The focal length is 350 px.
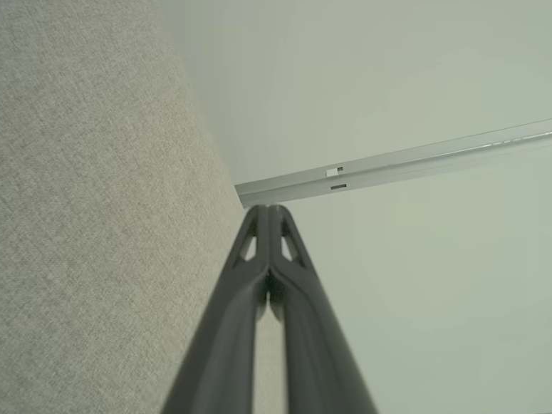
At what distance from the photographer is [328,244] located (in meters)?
0.883

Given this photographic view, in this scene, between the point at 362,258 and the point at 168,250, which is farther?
the point at 362,258

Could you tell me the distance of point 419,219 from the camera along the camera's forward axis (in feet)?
2.675

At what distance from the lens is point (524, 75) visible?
629 millimetres

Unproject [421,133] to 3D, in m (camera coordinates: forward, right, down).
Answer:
(0.707, 0.295, -0.150)

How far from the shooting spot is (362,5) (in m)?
0.586

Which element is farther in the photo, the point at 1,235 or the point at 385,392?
the point at 385,392

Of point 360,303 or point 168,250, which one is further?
point 360,303

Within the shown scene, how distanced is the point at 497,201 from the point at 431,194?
13.6cm

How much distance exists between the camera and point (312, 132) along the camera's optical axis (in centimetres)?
72.1

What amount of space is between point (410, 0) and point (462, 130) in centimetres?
26.9

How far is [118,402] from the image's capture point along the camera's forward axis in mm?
190

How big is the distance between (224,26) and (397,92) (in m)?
0.350

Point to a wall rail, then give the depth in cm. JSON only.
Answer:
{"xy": [468, 148], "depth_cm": 70.9}

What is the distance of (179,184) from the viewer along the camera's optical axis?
296 millimetres

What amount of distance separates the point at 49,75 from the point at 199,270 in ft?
0.619

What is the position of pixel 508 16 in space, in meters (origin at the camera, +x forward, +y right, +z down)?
(0.580, 0.395, -0.322)

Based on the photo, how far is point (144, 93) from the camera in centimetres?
26.7
